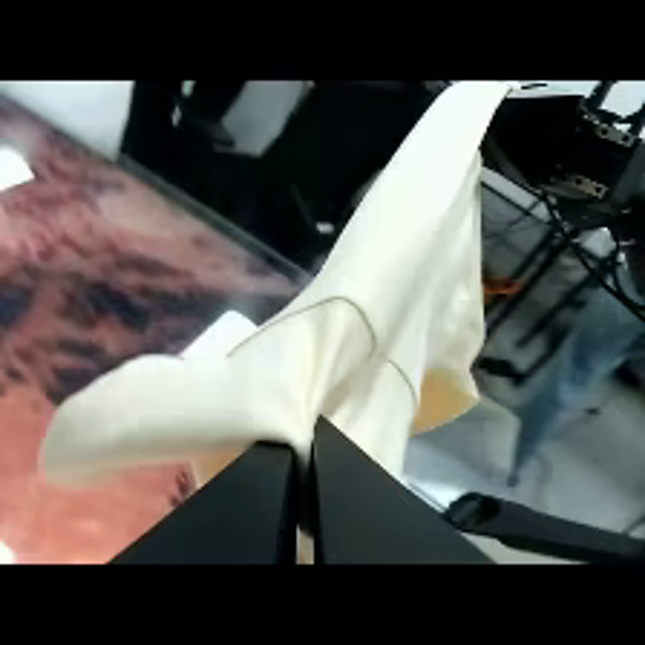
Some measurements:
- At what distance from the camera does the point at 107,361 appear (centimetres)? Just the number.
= 81
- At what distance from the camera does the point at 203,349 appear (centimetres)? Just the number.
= 91
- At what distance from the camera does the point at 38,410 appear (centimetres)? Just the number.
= 71
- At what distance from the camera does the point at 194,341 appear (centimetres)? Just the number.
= 91
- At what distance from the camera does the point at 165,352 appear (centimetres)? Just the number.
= 87
